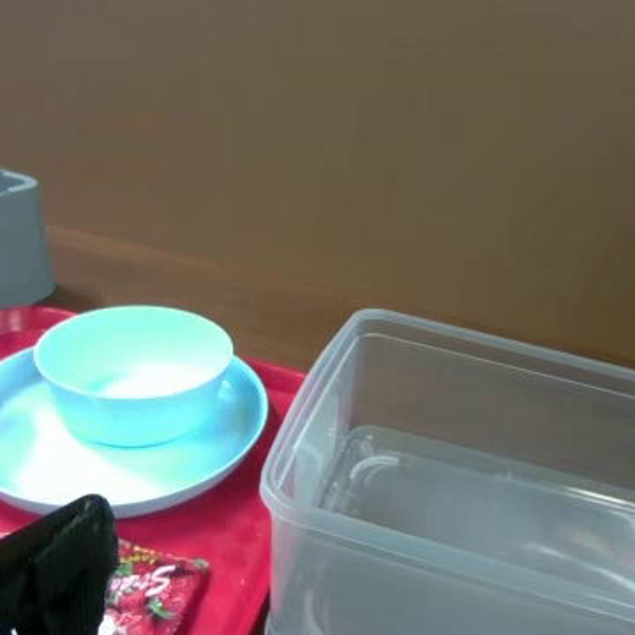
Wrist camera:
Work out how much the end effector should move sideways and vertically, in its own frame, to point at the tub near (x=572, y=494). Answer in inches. 4.7 in right / 7.6 in down.
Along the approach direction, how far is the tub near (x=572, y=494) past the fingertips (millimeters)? 222 mm.
